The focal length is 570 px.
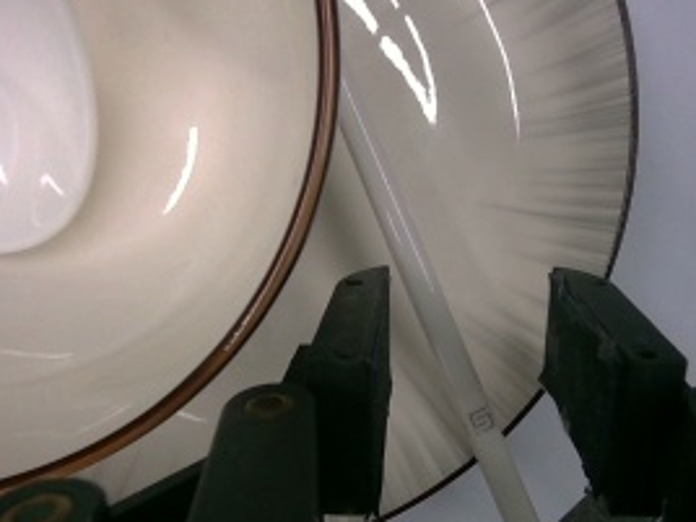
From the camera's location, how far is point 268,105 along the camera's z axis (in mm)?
117

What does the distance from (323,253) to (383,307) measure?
0.174ft

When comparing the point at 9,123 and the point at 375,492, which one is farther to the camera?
the point at 9,123

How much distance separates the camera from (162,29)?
12.3 centimetres

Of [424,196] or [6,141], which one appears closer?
[6,141]

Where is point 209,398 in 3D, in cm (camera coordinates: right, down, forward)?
(-3.3, 3.4, 14.1)

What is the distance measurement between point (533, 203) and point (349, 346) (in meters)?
0.076

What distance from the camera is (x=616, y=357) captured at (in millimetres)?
71

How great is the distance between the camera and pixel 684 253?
148mm

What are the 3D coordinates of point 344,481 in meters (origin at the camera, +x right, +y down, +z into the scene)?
(0.000, 0.029, 0.073)

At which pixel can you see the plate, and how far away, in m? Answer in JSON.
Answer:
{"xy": [536, 138], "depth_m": 0.129}

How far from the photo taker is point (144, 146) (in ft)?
0.414

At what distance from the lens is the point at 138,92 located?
0.410ft

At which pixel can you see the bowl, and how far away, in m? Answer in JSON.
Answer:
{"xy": [94, 229], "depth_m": 0.127}

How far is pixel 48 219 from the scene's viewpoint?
0.122 m

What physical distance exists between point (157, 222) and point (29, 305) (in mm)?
31

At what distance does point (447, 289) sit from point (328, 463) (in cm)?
7.4

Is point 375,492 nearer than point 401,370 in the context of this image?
Yes

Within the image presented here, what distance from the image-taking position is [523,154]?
0.131 metres
